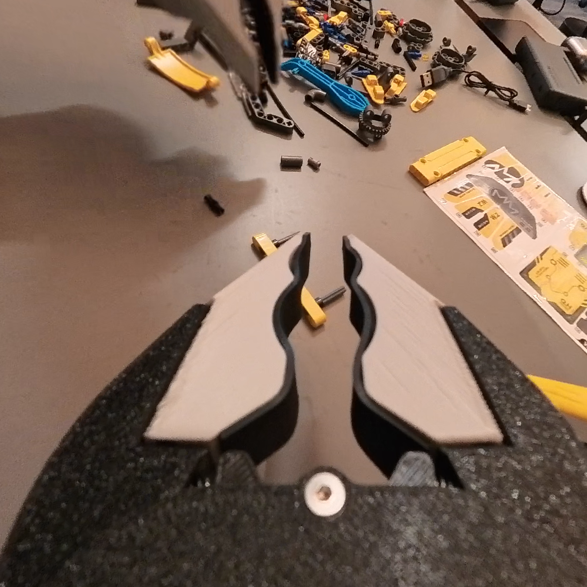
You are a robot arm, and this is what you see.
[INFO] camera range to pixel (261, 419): 2.7 inches
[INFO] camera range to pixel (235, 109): 11.2 inches
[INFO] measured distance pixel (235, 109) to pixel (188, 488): 11.5 inches
